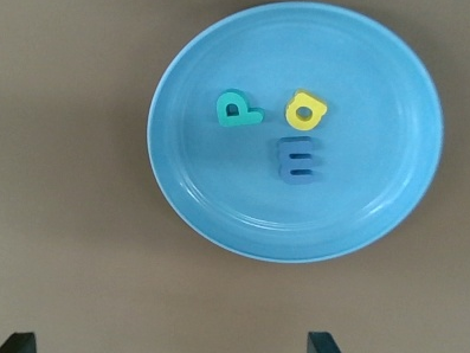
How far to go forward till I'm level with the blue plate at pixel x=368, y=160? approximately 17.3 centimeters
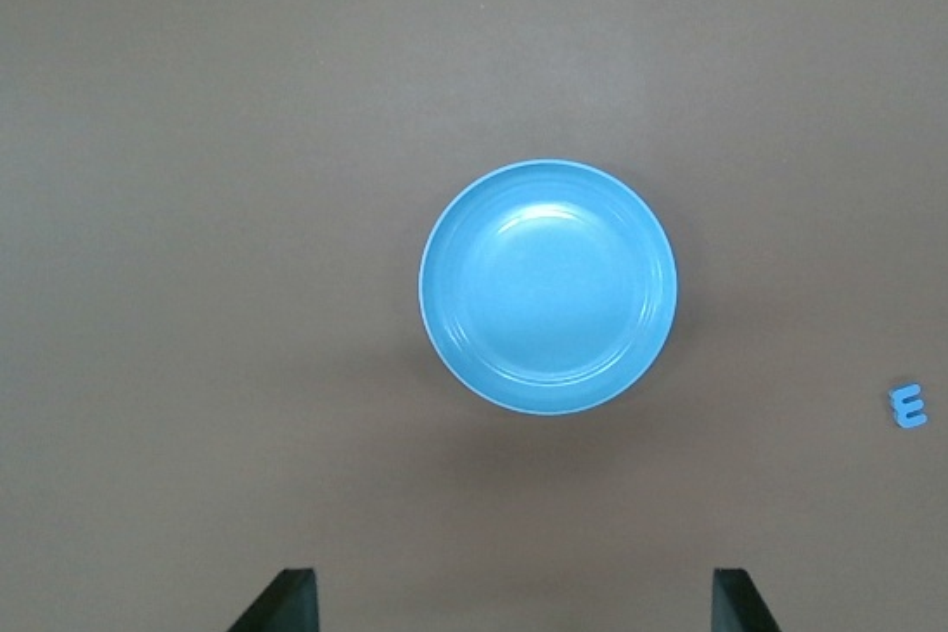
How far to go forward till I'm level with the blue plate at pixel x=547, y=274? approximately 37.6 centimeters
